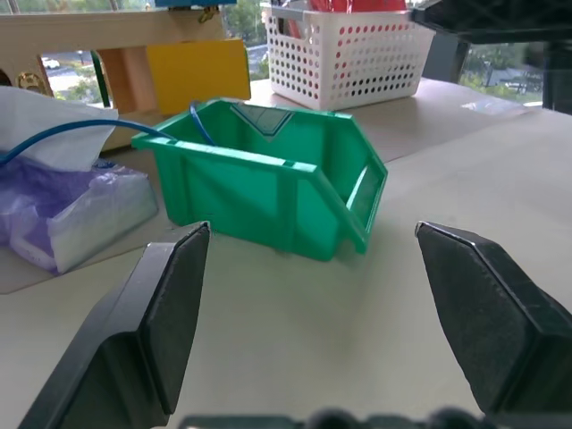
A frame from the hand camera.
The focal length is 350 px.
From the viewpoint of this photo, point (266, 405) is 12.4 centimetres away.
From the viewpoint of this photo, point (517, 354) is 6.1 centimetres away.
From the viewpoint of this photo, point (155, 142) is 19.1 centimetres away.
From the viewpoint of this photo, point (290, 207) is 18.9 centimetres away.
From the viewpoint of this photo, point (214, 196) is 20.6 centimetres away.
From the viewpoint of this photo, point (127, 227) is 20.7 centimetres away.
